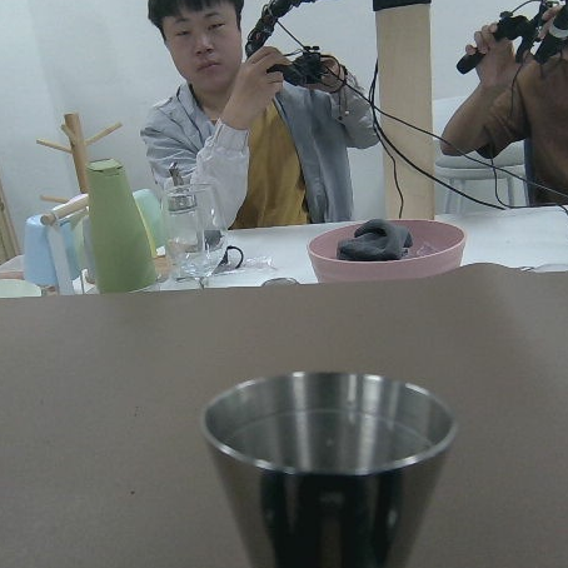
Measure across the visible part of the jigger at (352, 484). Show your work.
Physical size ≈ 6.5 cm
Edges: (223, 484), (433, 484)
Size in pixels = 433 - 223 = 210 px
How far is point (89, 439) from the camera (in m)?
0.36
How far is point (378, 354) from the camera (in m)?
0.42
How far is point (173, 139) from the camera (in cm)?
130.8
